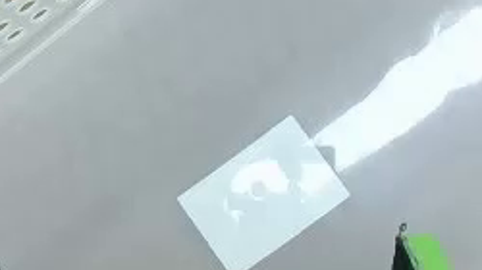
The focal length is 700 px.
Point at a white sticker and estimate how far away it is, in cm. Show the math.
Location: (278, 186)
Opposite edges: (204, 240), (321, 154)
Apparent span = sqrt((321 - 204)^2 + (240 - 154)^2) = 145 px
Real span ≈ 5.1 cm
Depth = focal length * real span / apparent span = 700 * 5.1 / 145 = 24.6 cm
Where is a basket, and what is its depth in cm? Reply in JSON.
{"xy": [307, 6], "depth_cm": 24.6}
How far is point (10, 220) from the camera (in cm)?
25.1
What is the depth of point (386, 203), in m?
0.233
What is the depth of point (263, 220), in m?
0.238
